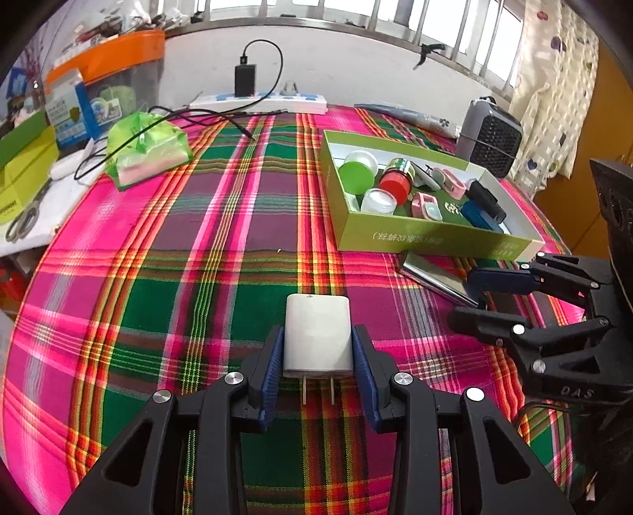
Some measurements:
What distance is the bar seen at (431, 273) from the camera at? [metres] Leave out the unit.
0.160
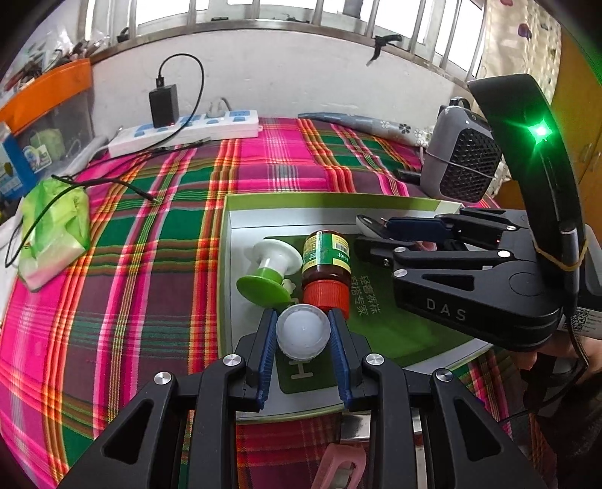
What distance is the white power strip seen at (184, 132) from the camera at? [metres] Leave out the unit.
0.274
